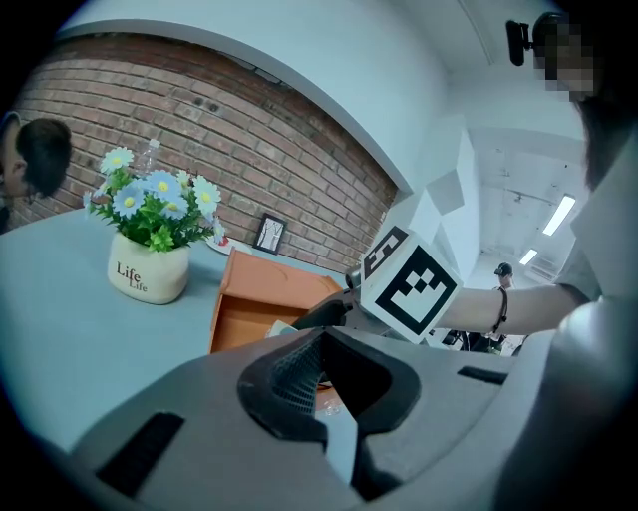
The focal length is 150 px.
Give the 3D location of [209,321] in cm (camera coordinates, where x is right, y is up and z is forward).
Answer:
(-15.8, -9.6, 17.8)

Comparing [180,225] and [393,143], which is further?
[393,143]

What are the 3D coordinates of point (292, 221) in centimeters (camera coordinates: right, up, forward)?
(-12.5, 15.5, 67.0)

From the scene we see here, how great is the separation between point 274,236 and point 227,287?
1.604 ft

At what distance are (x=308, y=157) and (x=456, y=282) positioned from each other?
698mm

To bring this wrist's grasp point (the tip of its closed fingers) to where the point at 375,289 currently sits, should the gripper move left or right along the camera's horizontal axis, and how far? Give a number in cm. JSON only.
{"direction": "right", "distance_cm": 3.0}

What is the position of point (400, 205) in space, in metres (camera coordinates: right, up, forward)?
(0.519, 0.324, 0.883)

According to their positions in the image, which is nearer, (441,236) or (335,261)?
(335,261)

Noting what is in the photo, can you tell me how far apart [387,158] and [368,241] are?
504mm

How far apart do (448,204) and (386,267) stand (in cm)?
122.7

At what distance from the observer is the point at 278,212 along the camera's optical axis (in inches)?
24.66

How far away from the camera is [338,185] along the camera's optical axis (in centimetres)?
71.7

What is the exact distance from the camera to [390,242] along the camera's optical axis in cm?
12.7

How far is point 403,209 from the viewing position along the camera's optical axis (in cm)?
86.2

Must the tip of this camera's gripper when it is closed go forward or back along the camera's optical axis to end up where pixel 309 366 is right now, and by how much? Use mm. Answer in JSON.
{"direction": "back", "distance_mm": 30}

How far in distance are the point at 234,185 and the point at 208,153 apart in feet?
0.521

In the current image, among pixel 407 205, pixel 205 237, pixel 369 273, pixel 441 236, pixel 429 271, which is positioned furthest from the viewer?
pixel 441 236

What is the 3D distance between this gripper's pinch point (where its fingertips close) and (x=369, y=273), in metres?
0.052

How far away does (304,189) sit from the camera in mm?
645

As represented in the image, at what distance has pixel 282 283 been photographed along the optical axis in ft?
0.822

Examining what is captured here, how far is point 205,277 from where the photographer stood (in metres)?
0.259

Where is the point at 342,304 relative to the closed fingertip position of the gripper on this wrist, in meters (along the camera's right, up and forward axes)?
(0.020, -0.009, 0.072)

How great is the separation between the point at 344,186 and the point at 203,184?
70.1 centimetres

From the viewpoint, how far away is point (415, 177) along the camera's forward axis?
0.787 meters

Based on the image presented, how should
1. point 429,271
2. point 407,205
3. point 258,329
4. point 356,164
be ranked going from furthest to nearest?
1. point 407,205
2. point 356,164
3. point 258,329
4. point 429,271

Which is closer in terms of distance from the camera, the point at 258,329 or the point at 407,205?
the point at 258,329

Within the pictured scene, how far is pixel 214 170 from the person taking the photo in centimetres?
44.9
